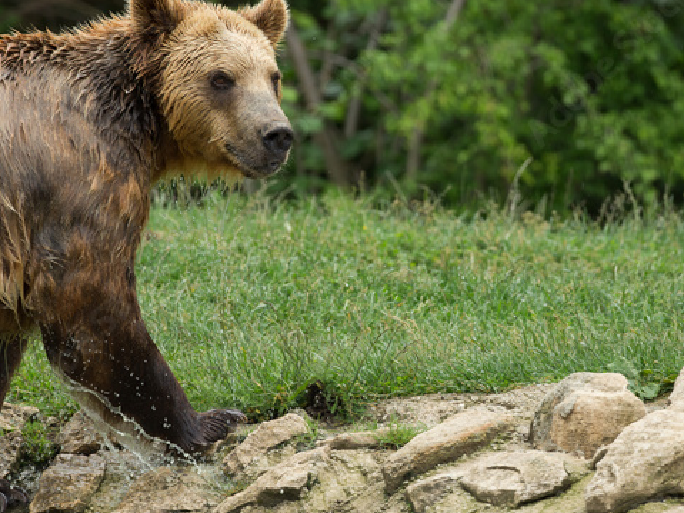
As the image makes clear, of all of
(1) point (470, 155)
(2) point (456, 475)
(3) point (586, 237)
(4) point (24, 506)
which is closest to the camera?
(2) point (456, 475)

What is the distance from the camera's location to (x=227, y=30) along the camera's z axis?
11608mm

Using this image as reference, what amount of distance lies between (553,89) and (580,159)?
84 cm

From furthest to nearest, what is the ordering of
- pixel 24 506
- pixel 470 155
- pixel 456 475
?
1. pixel 470 155
2. pixel 24 506
3. pixel 456 475

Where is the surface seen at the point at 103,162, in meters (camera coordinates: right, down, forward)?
(-0.94, -0.37, 10.83)

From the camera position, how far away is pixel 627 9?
25.2 m

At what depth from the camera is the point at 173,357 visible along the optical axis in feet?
43.8

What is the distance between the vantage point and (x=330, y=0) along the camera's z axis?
28.1 meters

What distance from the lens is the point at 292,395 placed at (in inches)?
478

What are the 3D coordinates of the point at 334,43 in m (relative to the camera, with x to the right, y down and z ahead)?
(-0.07, -2.08, 27.00)

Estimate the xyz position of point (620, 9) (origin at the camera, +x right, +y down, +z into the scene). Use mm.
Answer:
(2525, -2242, 25212)

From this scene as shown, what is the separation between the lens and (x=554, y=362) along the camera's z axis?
1225cm

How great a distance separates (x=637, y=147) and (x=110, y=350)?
15.0 meters

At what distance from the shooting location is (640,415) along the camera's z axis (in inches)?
399

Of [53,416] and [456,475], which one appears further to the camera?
[53,416]

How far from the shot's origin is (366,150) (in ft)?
93.8

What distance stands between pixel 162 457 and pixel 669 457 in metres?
2.88

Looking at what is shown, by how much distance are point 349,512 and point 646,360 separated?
2.02 meters

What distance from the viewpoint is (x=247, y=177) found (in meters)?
11.6

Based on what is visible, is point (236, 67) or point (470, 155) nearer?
point (236, 67)

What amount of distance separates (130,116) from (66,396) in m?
2.22

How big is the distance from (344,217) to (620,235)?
1.79 metres

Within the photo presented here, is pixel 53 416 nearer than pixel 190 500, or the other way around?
pixel 190 500
